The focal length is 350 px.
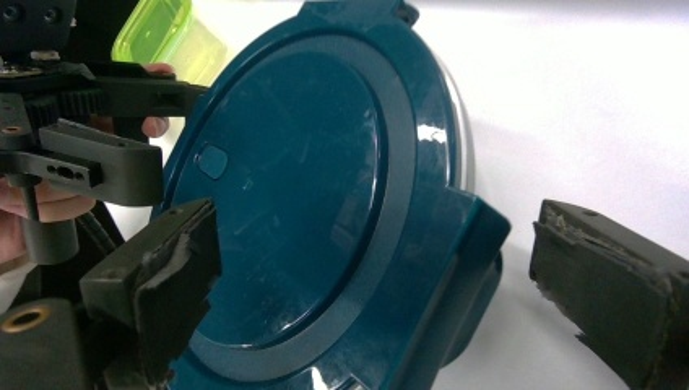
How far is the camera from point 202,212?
3.18 inches

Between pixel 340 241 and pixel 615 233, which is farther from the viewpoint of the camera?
pixel 340 241

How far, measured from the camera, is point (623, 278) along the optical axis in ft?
0.208

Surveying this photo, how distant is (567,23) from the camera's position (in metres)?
0.145

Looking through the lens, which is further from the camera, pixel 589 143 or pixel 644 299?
pixel 589 143

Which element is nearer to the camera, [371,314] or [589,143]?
[371,314]

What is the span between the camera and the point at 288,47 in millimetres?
136

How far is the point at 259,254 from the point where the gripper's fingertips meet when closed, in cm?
3.8

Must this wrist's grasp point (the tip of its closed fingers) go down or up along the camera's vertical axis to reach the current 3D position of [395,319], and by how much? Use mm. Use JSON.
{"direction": "down", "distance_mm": 21}

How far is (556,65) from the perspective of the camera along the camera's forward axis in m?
0.143

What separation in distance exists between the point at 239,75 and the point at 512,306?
0.142m

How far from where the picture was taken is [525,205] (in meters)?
0.135

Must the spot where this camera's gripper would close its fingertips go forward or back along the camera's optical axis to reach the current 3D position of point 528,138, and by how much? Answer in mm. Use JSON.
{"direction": "forward", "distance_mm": 29}

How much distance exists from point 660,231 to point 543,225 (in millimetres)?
56

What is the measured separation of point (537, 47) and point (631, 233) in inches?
4.31

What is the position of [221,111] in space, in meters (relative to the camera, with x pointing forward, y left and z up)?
(0.153, 0.053, 0.036)

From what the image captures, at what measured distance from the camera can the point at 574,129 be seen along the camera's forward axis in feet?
0.434

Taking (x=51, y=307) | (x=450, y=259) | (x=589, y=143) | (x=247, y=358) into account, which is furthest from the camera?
(x=589, y=143)

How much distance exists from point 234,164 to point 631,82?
14.8cm

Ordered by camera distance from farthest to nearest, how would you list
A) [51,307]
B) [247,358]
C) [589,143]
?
[589,143] → [247,358] → [51,307]

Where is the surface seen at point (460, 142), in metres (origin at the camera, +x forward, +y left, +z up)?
(0.083, -0.027, 0.012)

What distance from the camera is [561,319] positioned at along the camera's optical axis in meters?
0.118

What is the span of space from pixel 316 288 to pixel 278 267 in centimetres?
1.7

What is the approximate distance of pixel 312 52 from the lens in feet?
0.408

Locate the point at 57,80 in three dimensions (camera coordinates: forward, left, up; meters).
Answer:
(0.164, 0.134, 0.054)

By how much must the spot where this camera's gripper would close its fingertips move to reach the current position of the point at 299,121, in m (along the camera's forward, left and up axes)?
(0.006, 0.024, 0.031)

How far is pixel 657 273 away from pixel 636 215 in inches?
2.79
